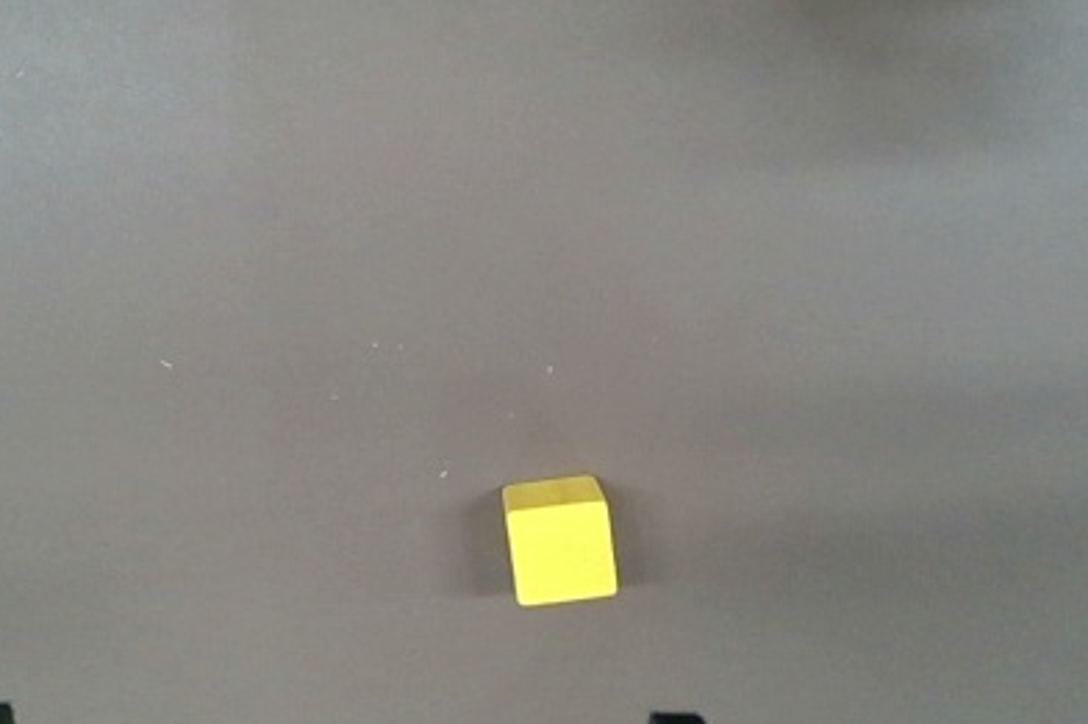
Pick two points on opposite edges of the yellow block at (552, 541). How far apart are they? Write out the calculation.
Actual size ≈ 4.7 cm
Edge pixels: (512, 547), (608, 533)
Apparent size = √((608 - 512)² + (547 - 533)²) = 97 px
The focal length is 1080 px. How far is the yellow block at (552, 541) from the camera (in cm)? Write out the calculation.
Depth = focal length × actual size / apparent size = 1080 × 4.7 / 97 = 52.3 cm
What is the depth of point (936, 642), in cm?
57.3
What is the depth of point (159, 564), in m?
0.585
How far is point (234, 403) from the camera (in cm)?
56.9
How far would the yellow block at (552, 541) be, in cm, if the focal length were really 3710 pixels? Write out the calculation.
Depth = focal length × actual size / apparent size = 3710 × 4.7 / 97 = 179.8 cm
